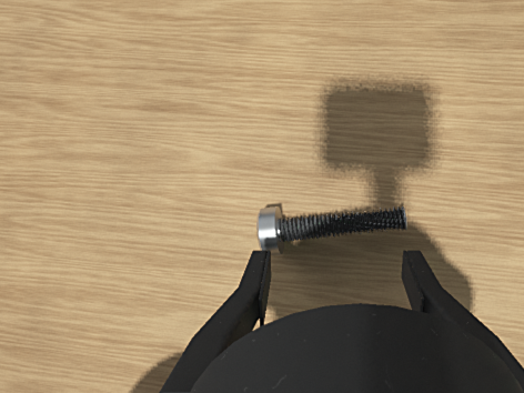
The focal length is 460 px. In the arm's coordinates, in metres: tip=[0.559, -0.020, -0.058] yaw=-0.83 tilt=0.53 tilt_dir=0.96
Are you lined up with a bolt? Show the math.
Bolt: at (321, 225)
Going straight down, the gripper lands at: (342, 261)
Error right in the picture ≈ -0.009 m
Error up in the picture ≈ 0.017 m
Picture right, in the arm's axes = (cos(yaw), sin(yaw)) = (cos(-0.83), sin(-0.83)) = (0.675, -0.738)
Picture up, in the arm's axes = (-sin(yaw), cos(yaw)) = (0.738, 0.675)
Move = error right * picture right + error up * picture up = -0.009 * (0.675, -0.738) + 0.017 * (0.738, 0.675) = (0.006, 0.018) m
New position = tip + move = (0.559, -0.020) + (0.006, 0.018) = (0.565, -0.002) m
Distance to move = sqrt(0.006^2 + 0.018^2) = 0.019 m
Lined up (within 0.02 m)? 0.019 < 0.02, so yes
